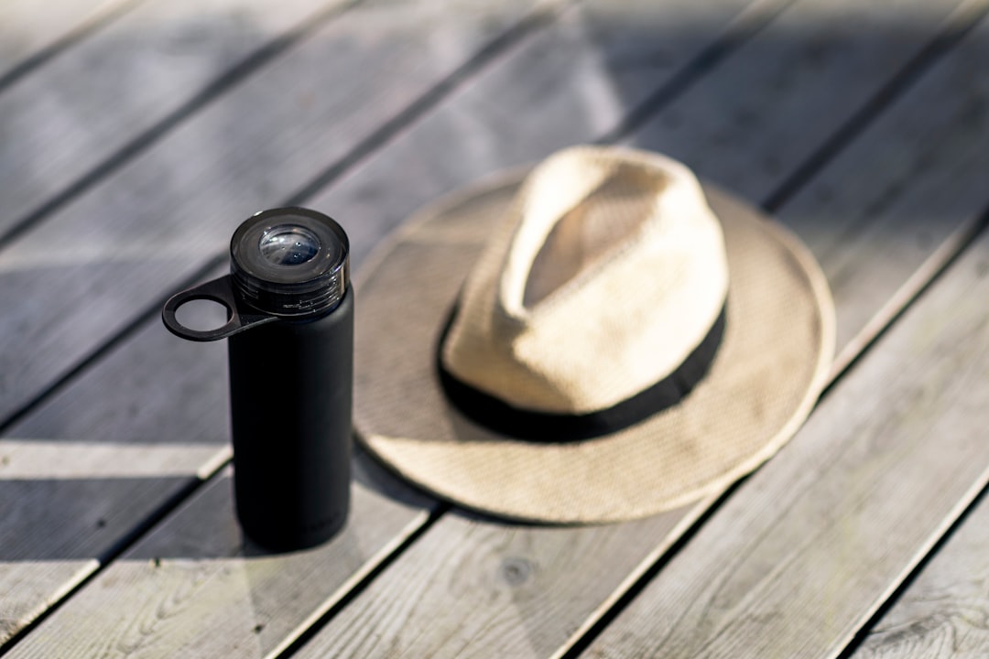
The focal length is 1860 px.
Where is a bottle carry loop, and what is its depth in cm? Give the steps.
Position in the image: (219, 297)
Opposite edges: (161, 311), (277, 318)
Span in the image = √((277 − 161)² + (318 − 311)²) = 116 px
Physical span ≈ 6.2 cm
Depth = focal length × physical span / span in the image = 1860 × 6.2 / 116 = 99.4 cm
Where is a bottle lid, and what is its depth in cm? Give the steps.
Position in the image: (291, 262)
Opposite edges: (231, 252), (349, 272)
Span in the image = √((349 − 231)² + (272 − 252)²) = 120 px
Physical span ≈ 6.4 cm
Depth = focal length × physical span / span in the image = 1860 × 6.4 / 120 = 99.2 cm
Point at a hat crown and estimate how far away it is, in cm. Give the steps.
Position in the image: (591, 284)
Opposite edges: (476, 388), (697, 183)
Span in the image = √((697 − 476)² + (388 − 183)²) = 301 px
Physical span ≈ 19.1 cm
Depth = focal length × physical span / span in the image = 1860 × 19.1 / 301 = 118.0 cm
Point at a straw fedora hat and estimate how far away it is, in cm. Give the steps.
Position in the image: (588, 340)
Opposite edges: (358, 368), (832, 312)
Span in the image = √((832 − 358)² + (368 − 312)²) = 477 px
Physical span ≈ 30.7 cm
Depth = focal length × physical span / span in the image = 1860 × 30.7 / 477 = 119.7 cm
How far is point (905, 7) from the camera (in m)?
1.532
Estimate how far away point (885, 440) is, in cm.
122.0
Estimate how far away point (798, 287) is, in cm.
129.0
